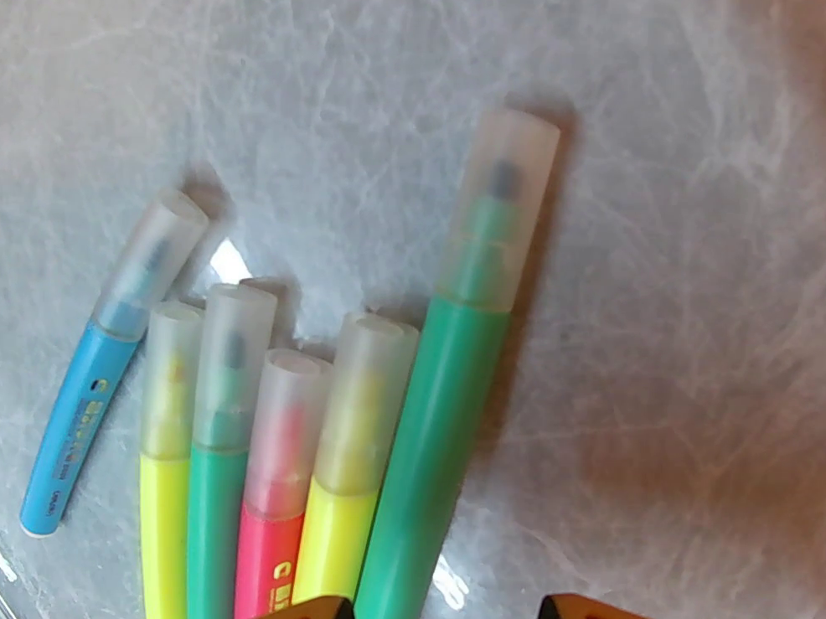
Query: In 'from the camera, the yellow pen located at <376, 347> is on the ___ of the green marker located at <503, 189>', which option is incorrect, left or right?
Result: Right
Query: Using clock directions with 12 straight ahead, is the blue marker located at <171, 228> nearer 9 o'clock or 3 o'clock for someone in front of the camera facing it?
Result: 3 o'clock
Query: From the camera's point of view, which way should the gripper move to get away from the blue marker located at <171, 228>, right or left?
Result: Right
Query: Sorting the green marker located at <503, 189> and the yellow pen located at <376, 347> by pixel x in ascending order, which comes first, the green marker located at <503, 189> or the yellow pen located at <376, 347>?
Result: The yellow pen
Query: For a loop over y counting up from 0 in top-left-origin pixel coordinates, which is reached first, the yellow pen located at <376, 347> or the blue marker located at <171, 228>?
Result: The blue marker
